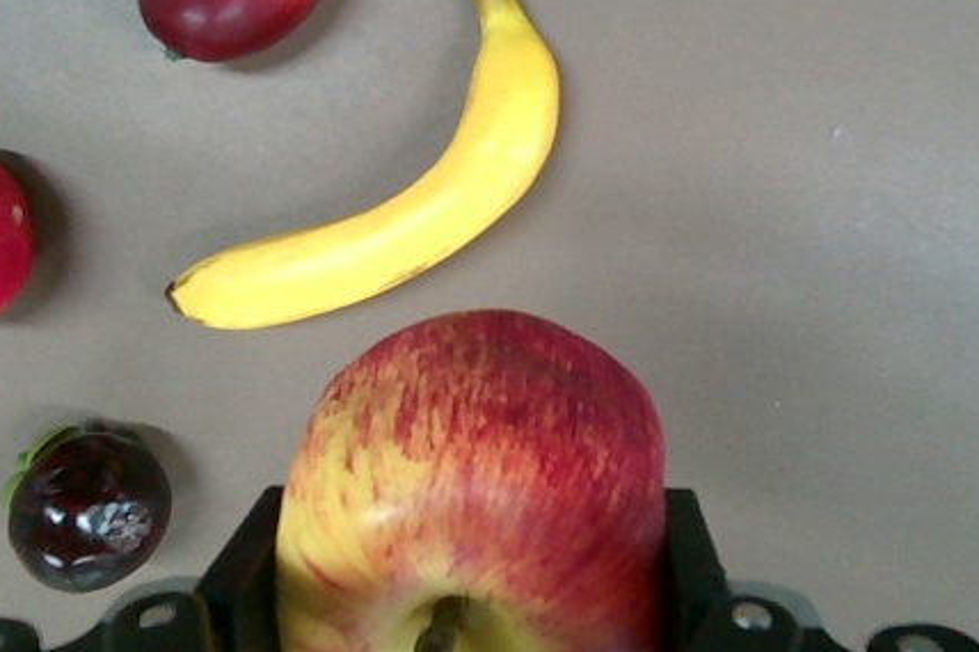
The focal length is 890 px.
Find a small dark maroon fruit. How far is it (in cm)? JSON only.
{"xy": [85, 490], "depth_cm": 34.3}
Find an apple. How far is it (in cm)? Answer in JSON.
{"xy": [472, 522], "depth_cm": 12.5}
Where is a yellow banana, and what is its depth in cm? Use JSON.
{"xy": [284, 277], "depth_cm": 34.7}
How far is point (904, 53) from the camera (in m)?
0.386
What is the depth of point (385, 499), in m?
0.126
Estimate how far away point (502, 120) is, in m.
0.348
